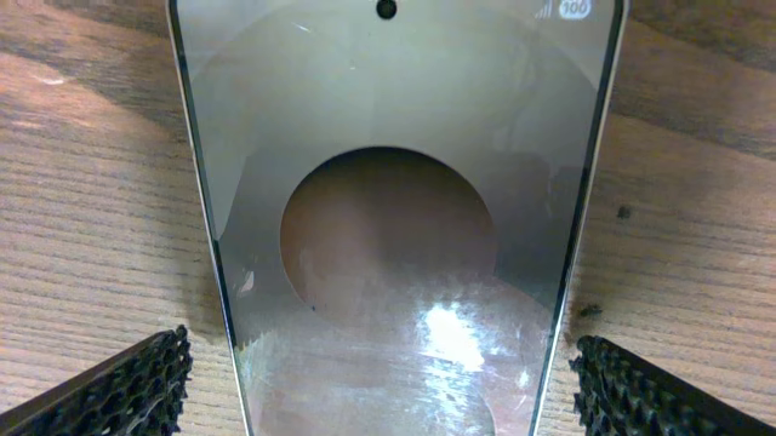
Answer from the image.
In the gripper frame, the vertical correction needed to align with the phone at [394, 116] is 6 cm up.
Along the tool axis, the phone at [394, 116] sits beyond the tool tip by 1 cm.
